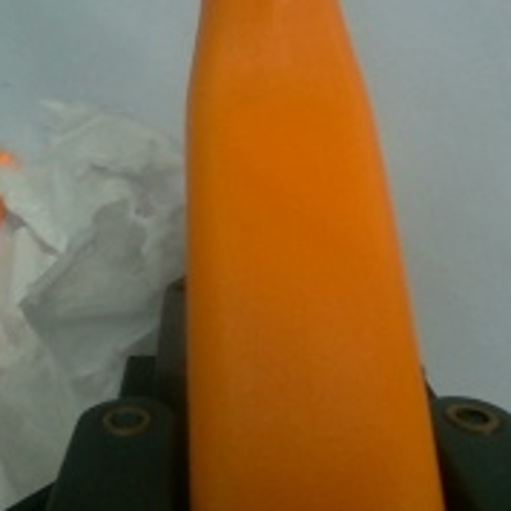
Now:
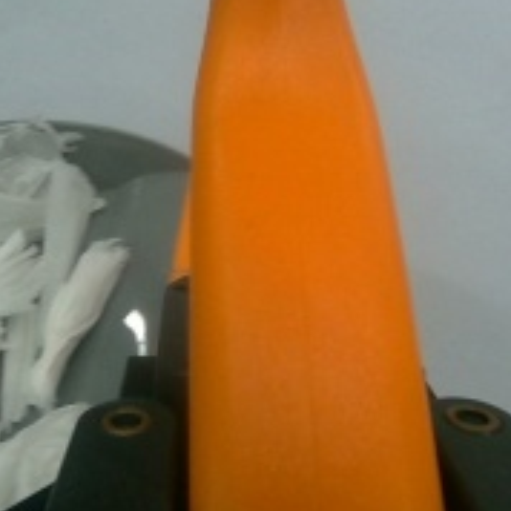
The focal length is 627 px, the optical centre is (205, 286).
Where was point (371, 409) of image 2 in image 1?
moved
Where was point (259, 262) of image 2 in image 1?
moved
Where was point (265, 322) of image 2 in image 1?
moved
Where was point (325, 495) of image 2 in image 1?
moved
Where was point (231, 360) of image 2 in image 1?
moved
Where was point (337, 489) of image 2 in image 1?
moved
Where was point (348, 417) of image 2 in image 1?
moved
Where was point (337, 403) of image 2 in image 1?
moved
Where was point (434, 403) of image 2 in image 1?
on the gripper
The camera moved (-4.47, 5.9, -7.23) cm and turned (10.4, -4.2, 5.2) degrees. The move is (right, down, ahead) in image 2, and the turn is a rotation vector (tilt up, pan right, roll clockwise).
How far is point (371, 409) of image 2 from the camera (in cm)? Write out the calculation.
In image 1: it moved, so can't triangulate
Depth ≈ 6.9 cm
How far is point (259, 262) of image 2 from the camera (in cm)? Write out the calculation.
In image 1: it moved, so can't triangulate
Depth ≈ 7.7 cm
